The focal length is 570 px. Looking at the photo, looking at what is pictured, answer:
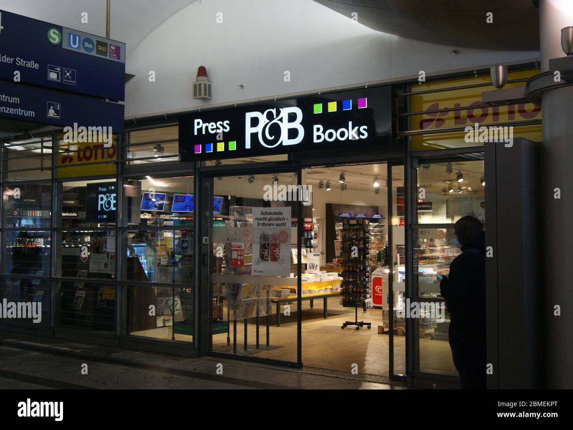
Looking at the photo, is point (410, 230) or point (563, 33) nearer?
point (563, 33)

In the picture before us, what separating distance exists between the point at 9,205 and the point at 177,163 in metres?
3.95

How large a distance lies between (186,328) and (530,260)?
5145 millimetres

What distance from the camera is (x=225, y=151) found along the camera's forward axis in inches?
263

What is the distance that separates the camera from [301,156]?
660 cm

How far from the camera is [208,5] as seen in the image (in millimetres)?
7369

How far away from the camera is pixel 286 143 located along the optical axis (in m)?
6.24

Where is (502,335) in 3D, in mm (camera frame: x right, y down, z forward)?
(1193, 664, 3130)

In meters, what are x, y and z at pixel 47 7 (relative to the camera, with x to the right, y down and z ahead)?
(-3.17, -2.75, 7.52)

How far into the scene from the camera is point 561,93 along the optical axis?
10.4ft

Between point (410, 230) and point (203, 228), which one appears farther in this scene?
point (203, 228)

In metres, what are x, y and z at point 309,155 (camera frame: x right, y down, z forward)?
(0.27, -0.69, 6.55)

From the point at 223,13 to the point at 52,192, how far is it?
4.00 meters

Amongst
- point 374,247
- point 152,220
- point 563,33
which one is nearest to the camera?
point 563,33

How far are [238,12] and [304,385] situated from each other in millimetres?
4540

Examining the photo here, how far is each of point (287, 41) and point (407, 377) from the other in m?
3.99

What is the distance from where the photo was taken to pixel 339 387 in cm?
581

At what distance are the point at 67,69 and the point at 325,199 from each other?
42.6 feet

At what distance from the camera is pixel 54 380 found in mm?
6064

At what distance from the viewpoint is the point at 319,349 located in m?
7.75

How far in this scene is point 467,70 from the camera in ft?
17.9

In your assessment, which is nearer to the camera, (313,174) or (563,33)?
(563,33)

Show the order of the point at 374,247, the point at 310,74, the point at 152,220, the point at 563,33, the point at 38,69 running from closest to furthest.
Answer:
the point at 563,33 < the point at 38,69 < the point at 310,74 < the point at 152,220 < the point at 374,247
